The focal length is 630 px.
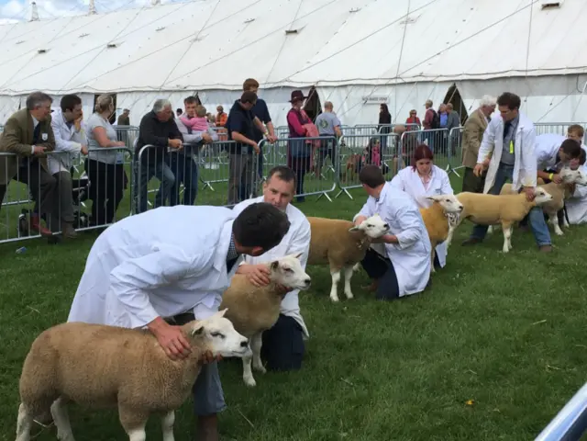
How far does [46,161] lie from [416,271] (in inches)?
183

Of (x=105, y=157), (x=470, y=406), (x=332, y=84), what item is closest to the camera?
(x=470, y=406)

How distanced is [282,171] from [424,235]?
2.30 metres

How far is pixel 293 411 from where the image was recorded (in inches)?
152

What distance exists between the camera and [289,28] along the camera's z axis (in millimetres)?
26781

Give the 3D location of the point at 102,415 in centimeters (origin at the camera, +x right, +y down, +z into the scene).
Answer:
(-113, 115, 374)

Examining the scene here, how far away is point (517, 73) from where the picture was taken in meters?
19.3

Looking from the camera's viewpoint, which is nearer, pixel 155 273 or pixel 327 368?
pixel 155 273

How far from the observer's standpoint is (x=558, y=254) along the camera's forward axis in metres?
7.80

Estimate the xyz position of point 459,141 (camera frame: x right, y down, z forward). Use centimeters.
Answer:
(440, -211, 1683)

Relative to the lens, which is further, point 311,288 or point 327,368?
point 311,288

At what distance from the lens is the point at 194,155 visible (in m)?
9.47

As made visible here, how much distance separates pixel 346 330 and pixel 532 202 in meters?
3.96

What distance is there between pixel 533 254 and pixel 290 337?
4471 millimetres

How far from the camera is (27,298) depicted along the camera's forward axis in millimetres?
5762

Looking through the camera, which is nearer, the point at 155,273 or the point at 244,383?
the point at 155,273

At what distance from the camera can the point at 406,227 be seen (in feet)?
19.8

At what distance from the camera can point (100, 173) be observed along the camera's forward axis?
8.55 metres

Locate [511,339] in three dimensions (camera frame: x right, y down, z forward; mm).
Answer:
(1719, 937, 4996)

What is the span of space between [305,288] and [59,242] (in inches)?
196

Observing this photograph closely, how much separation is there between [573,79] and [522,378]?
16590 millimetres

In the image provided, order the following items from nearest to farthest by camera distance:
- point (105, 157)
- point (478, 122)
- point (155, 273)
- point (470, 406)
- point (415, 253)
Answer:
1. point (155, 273)
2. point (470, 406)
3. point (415, 253)
4. point (105, 157)
5. point (478, 122)

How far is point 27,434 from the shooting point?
10.6 ft
